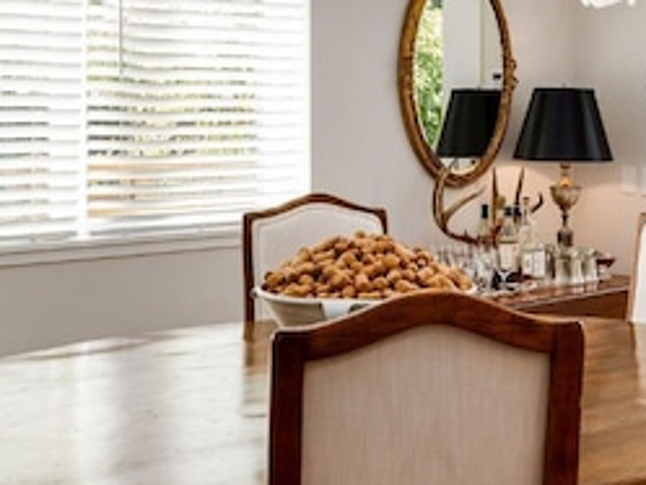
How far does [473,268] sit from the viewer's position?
184 inches

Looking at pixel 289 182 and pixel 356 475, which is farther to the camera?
pixel 289 182

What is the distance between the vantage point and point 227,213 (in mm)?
4403

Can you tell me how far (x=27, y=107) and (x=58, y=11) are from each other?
302 millimetres

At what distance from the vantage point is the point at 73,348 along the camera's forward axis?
295 centimetres

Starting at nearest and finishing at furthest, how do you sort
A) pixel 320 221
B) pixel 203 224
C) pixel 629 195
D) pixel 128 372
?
pixel 128 372, pixel 320 221, pixel 203 224, pixel 629 195

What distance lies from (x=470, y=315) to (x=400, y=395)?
128 mm

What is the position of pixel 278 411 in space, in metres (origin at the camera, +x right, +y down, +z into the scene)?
(-0.05, 0.20, 1.53)

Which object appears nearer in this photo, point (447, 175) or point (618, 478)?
point (618, 478)

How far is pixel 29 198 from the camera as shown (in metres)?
3.91

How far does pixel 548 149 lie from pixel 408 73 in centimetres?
62

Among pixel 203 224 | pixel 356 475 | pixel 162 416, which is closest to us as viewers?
pixel 356 475

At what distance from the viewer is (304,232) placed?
11.9 ft

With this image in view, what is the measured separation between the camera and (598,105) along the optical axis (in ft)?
17.5

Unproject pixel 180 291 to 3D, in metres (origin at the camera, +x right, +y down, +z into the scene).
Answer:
(-0.45, 0.16, 4.26)

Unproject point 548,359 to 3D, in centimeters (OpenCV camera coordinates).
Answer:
(28, 15, 162)

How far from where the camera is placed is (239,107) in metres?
4.38

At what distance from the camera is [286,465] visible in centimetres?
155

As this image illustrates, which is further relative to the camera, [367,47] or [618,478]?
[367,47]

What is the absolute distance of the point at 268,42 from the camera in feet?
14.5

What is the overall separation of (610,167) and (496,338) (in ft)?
12.7

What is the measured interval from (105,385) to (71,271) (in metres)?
1.53

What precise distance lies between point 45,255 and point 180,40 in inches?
32.5
